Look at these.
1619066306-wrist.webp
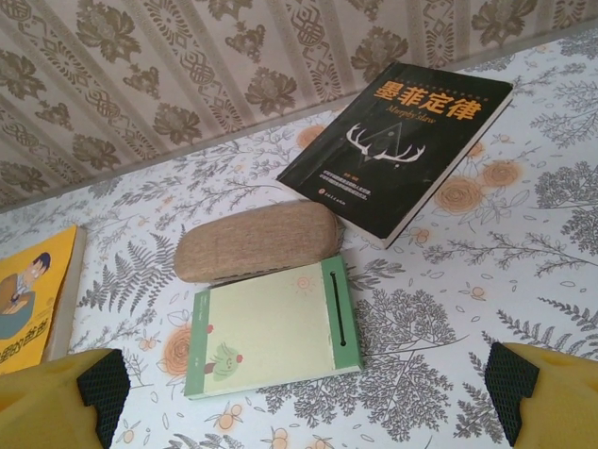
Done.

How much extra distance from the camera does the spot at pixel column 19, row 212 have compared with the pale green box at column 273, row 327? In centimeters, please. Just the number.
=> 26.7
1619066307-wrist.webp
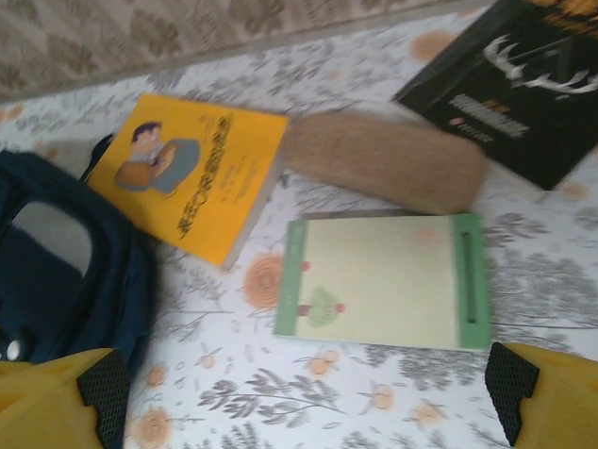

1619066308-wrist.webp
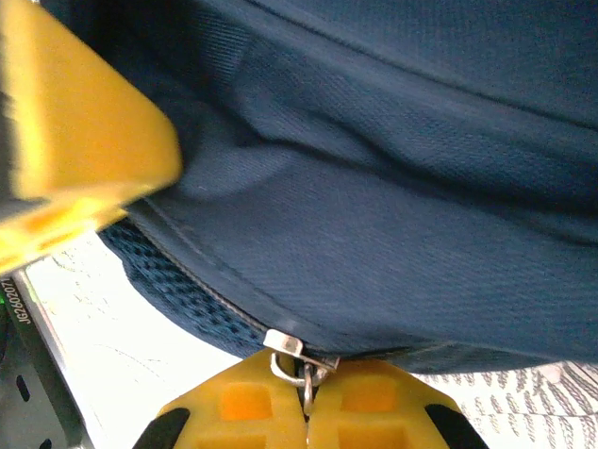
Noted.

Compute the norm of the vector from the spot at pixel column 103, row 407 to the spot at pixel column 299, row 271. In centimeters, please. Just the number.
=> 18.6
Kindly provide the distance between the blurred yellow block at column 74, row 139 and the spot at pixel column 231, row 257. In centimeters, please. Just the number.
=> 3.3
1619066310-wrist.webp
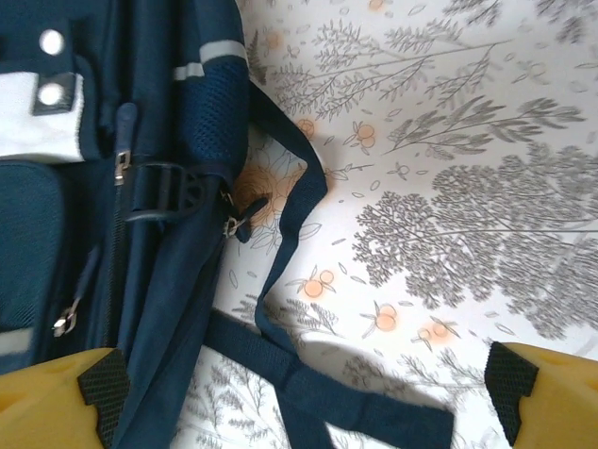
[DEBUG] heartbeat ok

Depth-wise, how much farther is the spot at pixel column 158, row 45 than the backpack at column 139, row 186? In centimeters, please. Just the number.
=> 4.2
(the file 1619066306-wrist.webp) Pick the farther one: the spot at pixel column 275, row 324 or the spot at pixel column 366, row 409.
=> spot at pixel column 275, row 324
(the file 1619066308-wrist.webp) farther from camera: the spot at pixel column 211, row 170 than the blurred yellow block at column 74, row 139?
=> Yes
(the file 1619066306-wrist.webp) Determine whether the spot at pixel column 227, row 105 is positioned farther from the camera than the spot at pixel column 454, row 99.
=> Yes
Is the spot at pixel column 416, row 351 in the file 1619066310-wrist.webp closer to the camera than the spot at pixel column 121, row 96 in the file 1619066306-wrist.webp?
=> Yes
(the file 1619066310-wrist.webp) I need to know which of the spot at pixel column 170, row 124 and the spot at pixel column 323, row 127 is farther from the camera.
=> spot at pixel column 323, row 127
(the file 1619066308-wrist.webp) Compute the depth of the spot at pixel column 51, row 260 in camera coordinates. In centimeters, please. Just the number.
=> 22.0
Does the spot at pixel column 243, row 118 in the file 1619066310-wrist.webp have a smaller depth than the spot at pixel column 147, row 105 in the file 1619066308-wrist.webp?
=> No
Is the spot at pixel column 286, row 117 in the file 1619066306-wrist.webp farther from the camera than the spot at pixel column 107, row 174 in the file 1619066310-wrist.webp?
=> Yes
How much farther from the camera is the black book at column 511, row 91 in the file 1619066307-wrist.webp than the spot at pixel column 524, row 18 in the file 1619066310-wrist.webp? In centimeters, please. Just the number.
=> 6.4
